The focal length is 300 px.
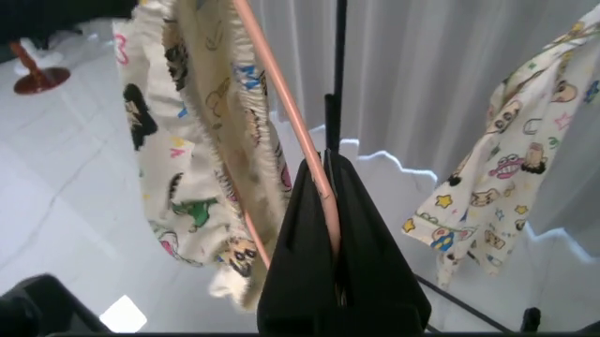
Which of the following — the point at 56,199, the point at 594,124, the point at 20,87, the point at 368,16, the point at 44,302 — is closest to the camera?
the point at 44,302

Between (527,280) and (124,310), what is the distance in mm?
1493

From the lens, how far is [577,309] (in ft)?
3.358

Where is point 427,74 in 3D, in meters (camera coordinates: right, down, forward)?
(0.504, -0.367, 1.168)

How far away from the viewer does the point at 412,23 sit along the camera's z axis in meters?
1.082

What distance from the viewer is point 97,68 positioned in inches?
88.28

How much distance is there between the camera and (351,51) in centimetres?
129.6

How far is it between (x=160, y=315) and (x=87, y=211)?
2.210 feet

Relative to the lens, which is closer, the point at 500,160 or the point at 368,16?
the point at 500,160

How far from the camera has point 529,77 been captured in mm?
394

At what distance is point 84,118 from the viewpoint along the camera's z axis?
1.857m

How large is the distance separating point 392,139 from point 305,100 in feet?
1.635

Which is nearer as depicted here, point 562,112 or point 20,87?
point 562,112

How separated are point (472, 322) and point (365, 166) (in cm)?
80.1

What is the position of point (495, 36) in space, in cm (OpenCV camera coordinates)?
(63.0, -42.1, 95.1)

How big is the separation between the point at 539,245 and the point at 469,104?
633 millimetres

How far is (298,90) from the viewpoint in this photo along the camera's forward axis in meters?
1.593

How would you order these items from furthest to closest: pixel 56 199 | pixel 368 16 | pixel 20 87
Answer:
pixel 20 87, pixel 56 199, pixel 368 16

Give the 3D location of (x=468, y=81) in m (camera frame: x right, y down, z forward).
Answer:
(0.620, -0.317, 1.093)

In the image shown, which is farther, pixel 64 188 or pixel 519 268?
pixel 64 188

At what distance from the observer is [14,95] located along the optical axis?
6.818ft

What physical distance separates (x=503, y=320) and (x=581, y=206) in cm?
49.8

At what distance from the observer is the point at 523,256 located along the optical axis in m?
1.158
